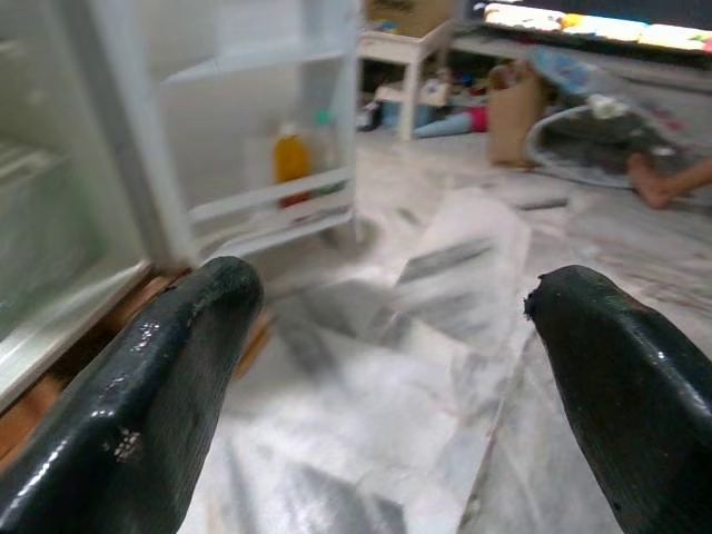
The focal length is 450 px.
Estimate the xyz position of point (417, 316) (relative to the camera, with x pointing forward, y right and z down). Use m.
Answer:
(1.144, 0.155, 0.142)

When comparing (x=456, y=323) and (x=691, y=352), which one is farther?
(x=456, y=323)

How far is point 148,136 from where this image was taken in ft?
2.22

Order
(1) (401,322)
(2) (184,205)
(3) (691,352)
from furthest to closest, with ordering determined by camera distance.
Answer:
1. (1) (401,322)
2. (2) (184,205)
3. (3) (691,352)

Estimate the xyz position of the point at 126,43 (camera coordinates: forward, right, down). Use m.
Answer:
(0.578, -0.296, -0.278)

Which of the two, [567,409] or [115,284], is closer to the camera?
[567,409]

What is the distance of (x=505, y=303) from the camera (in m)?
1.19

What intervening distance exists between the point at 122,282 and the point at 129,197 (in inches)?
6.80

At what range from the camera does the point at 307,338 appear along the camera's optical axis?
108.0 cm

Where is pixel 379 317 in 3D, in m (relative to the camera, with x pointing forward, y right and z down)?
(1.138, 0.059, 0.144)

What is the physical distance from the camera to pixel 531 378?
100.9 centimetres

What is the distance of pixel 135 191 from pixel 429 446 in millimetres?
732

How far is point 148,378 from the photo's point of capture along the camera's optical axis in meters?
0.06

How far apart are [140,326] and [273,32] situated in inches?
32.24

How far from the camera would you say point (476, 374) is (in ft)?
3.32

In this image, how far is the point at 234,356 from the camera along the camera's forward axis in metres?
0.09

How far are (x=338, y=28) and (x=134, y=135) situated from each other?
1.293ft

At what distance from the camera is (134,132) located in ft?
2.37

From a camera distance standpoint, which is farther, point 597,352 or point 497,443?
point 497,443

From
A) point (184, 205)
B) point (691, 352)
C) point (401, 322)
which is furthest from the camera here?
point (401, 322)

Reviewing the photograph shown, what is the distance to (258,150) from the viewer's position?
86.3 centimetres

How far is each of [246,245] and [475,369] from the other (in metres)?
0.58

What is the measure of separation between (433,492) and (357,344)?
363mm
